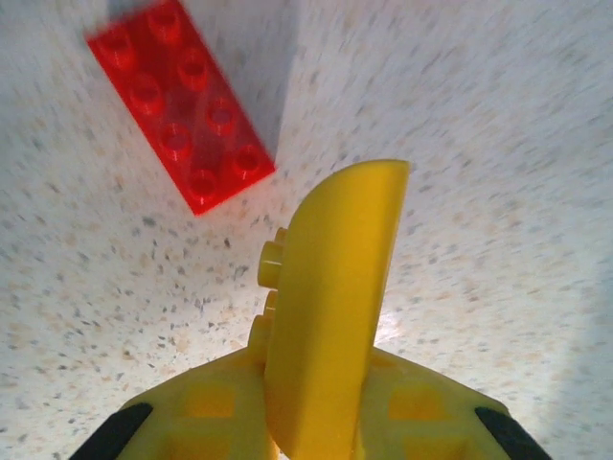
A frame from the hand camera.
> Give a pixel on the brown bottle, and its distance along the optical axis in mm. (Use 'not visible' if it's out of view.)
not visible
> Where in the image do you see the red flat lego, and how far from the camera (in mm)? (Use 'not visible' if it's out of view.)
(182, 105), 115 millimetres
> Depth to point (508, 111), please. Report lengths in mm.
157 millimetres.
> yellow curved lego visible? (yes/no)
Yes.
